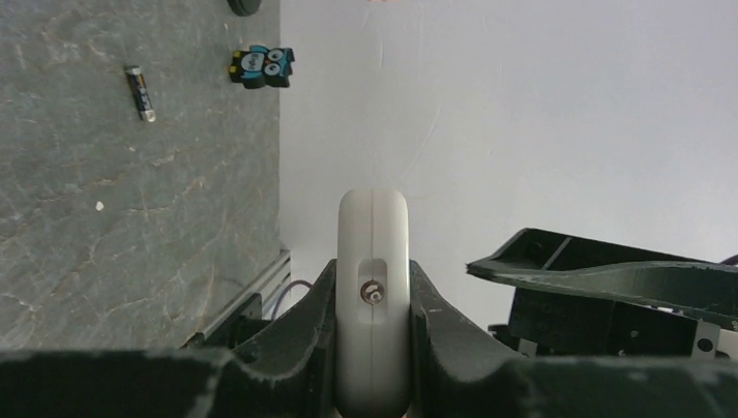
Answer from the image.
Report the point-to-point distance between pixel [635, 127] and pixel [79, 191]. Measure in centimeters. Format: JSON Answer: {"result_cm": 82.6}
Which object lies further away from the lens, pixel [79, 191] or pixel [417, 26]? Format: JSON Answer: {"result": "pixel [417, 26]"}
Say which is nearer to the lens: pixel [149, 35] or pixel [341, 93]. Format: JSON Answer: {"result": "pixel [149, 35]"}
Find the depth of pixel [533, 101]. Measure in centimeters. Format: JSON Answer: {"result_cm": 77.9}
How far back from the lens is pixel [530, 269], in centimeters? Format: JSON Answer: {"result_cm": 19.5}
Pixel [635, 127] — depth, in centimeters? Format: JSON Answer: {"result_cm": 77.1}
